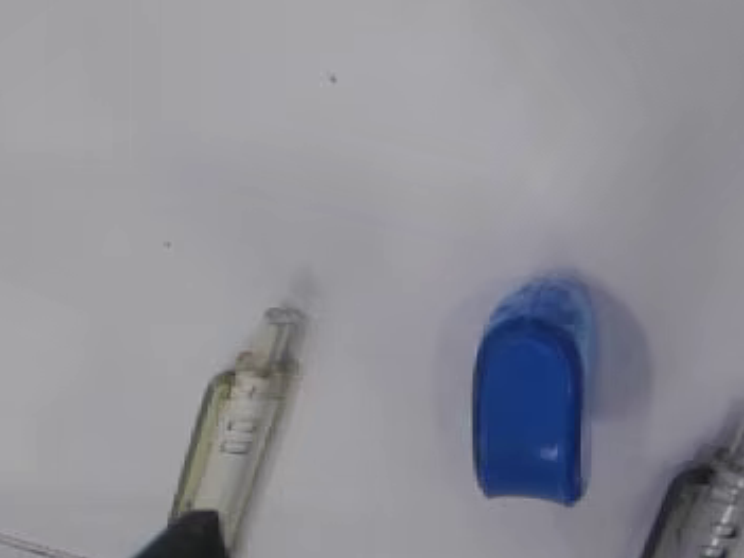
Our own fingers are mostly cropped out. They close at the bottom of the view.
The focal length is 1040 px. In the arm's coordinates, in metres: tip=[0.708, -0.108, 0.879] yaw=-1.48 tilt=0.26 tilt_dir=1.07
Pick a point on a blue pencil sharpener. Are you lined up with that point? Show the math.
Blue pencil sharpener: pixel (535, 359)
Spot straight below the gripper: (546, 384)
Offset right in the picture ≈ -0.003 m
Offset up in the picture ≈ 0.004 m
Picture right, in the arm's axes = (cos(yaw), sin(yaw)) = (cos(-1.48), sin(-1.48)) = (0.091, -0.996)
Picture up, in the arm's axes = (-sin(yaw), cos(yaw)) = (0.996, 0.091)
Move = offset right × picture right + offset up × picture up = -0.003 × (0.091, -0.996) + 0.004 × (0.996, 0.091) = (0.004, 0.003) m
Target = tip + move = (0.708, -0.108) + (0.004, 0.003) = (0.712, -0.105) m
Distance to move = √(0.004² + 0.003²) = 0.005 m
Lined up (within 0.02 m)? 0.005 < 0.02, so yes
